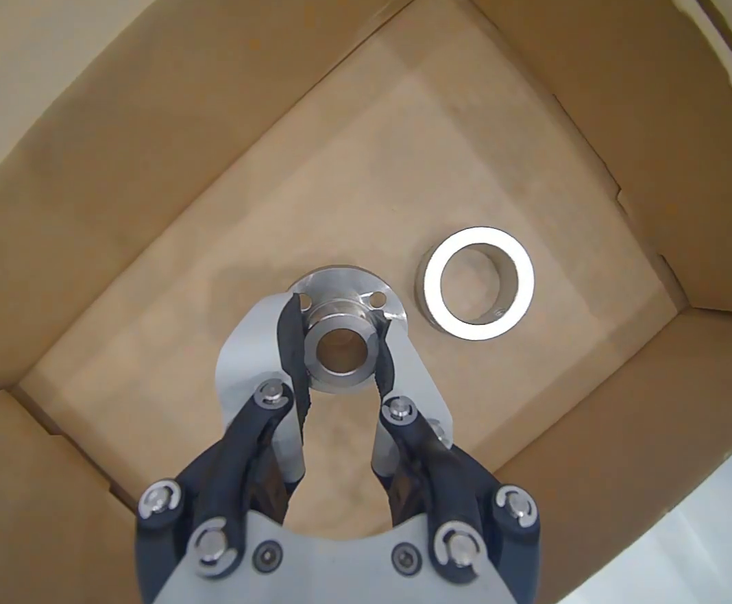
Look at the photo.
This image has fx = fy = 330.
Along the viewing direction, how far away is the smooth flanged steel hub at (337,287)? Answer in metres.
~0.130 m
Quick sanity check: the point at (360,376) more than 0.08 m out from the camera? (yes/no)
Yes
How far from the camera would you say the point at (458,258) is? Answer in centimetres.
~16.1 cm
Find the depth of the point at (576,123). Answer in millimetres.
~158 mm
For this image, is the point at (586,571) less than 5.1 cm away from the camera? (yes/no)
No
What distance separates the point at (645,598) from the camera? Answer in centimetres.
~18.8 cm
